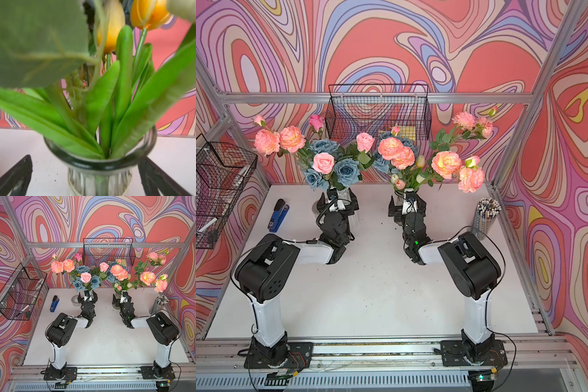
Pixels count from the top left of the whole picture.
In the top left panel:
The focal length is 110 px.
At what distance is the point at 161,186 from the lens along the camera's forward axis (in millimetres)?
72

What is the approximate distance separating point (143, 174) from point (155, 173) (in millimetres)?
18

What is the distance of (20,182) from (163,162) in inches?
13.75

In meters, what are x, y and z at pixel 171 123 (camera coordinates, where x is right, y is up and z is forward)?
(0.255, -0.084, 0.418)

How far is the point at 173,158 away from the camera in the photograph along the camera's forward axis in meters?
0.326

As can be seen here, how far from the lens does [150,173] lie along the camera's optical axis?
0.082 meters

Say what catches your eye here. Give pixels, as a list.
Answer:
- glass vase (100,171)

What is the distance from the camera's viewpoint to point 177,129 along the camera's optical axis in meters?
0.425

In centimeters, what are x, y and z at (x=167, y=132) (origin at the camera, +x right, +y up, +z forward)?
(24.9, -11.6, 42.9)

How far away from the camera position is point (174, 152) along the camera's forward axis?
34.4 centimetres

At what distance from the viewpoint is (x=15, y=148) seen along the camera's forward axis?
330mm

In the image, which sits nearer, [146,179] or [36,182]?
[146,179]

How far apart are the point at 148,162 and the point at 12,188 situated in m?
0.095

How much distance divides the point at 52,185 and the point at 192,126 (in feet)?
1.560

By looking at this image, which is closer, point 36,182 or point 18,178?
point 18,178

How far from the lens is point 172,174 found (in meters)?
0.288

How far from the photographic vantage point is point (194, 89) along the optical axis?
1.244ft
